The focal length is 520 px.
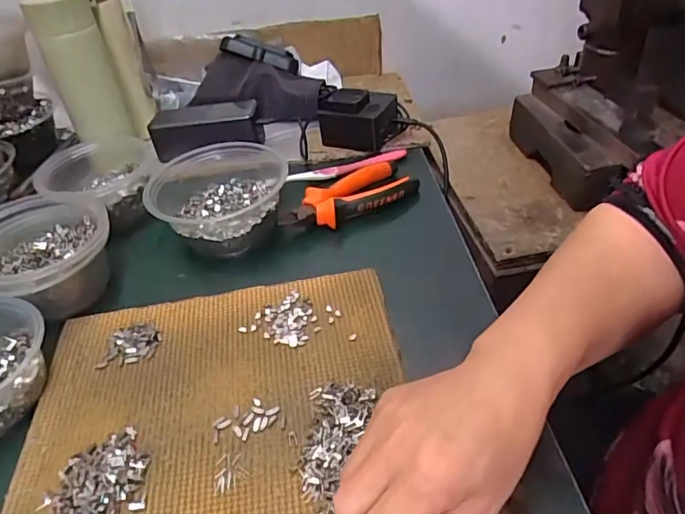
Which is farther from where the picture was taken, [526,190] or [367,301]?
[526,190]

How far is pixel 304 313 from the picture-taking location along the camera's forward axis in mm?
420

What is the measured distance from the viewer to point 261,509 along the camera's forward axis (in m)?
0.31

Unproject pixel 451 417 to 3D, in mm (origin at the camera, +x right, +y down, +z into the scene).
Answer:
(55, 81, 260)

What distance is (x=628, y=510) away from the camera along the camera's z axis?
0.35 m

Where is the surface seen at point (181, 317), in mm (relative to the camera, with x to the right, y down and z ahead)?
(-134, 50, 435)

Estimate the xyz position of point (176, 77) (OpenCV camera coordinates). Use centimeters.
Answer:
(-24.1, -26.0, 75.6)

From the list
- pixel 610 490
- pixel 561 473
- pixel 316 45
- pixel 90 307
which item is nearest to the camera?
pixel 561 473

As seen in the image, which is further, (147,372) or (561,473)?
(147,372)

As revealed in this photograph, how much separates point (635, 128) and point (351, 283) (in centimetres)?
32.0

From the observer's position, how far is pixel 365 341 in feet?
1.29

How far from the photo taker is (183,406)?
1.214ft

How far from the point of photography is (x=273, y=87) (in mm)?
667

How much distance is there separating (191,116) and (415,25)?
1.116ft

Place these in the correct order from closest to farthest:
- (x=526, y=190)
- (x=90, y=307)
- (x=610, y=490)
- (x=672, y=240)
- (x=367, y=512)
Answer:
(x=367, y=512) < (x=672, y=240) < (x=610, y=490) < (x=90, y=307) < (x=526, y=190)

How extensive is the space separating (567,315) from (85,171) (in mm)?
545

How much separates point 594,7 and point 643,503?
418 mm

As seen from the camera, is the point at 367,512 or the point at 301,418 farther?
the point at 301,418

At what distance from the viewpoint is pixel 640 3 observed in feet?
1.41

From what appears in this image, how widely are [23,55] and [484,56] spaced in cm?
61.5

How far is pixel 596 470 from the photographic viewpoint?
1.347 feet

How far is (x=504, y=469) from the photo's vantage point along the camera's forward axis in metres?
0.26

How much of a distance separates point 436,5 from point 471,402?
0.61m
